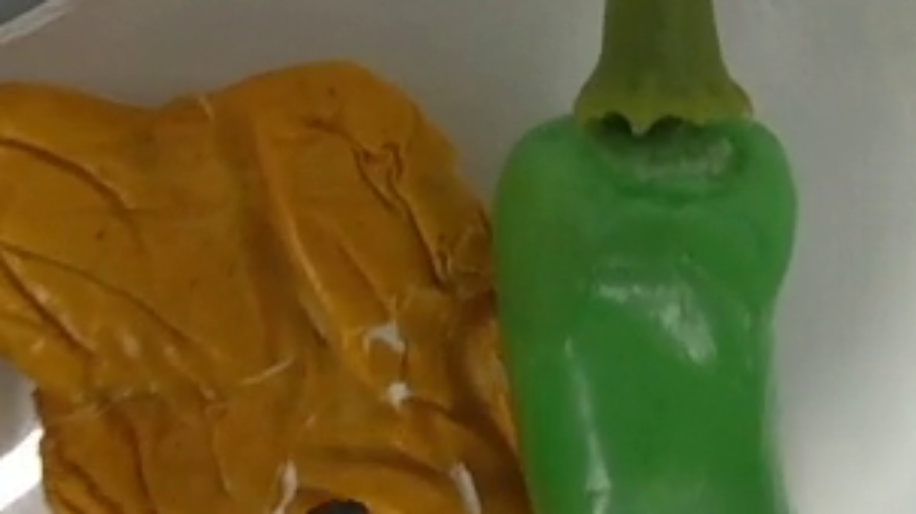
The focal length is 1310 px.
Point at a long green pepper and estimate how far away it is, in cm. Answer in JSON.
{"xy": [648, 185], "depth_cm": 13.1}
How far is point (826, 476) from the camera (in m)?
0.209
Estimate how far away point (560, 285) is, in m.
0.136
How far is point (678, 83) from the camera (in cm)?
13.0
